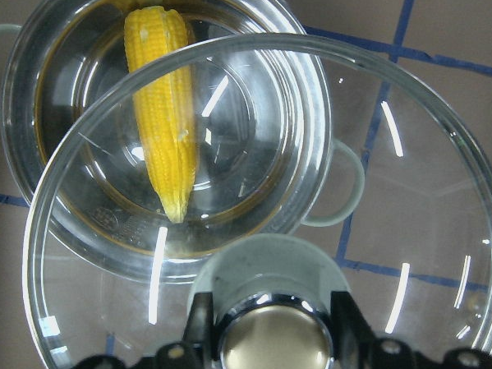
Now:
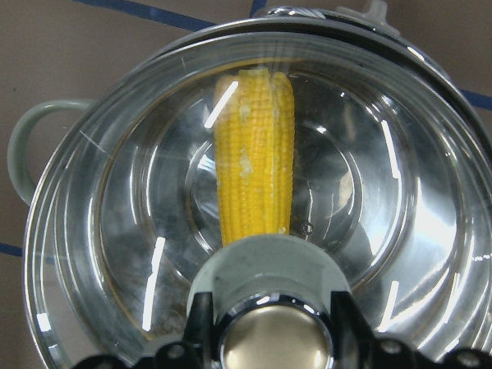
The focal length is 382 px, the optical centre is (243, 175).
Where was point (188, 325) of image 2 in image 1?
on the gripper
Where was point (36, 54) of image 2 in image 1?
out of view
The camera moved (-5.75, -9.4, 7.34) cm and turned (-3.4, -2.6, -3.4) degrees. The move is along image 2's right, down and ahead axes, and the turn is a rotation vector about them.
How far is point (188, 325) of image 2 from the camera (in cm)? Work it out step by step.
Match in image 1: it moves with the camera, so can't triangulate
Depth by eye ≈ 12.9 cm
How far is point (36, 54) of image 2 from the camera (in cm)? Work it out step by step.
Match in image 1: out of view, so can't triangulate
Depth by eye ≈ 31.4 cm
